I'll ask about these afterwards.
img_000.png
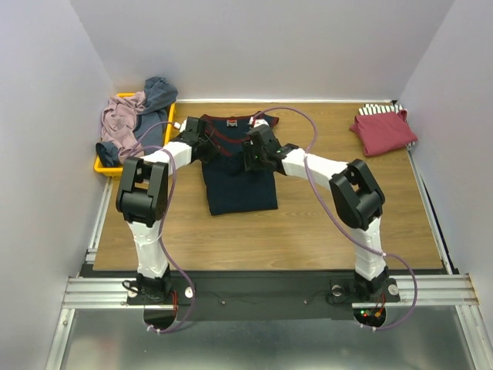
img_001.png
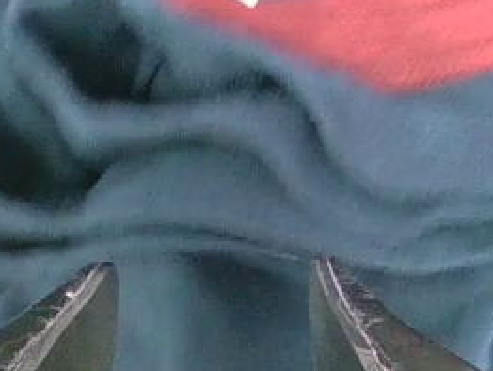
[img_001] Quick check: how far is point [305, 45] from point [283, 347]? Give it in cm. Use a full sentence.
Point [305, 45] and point [283, 347] sit about 7.0 centimetres from each other.

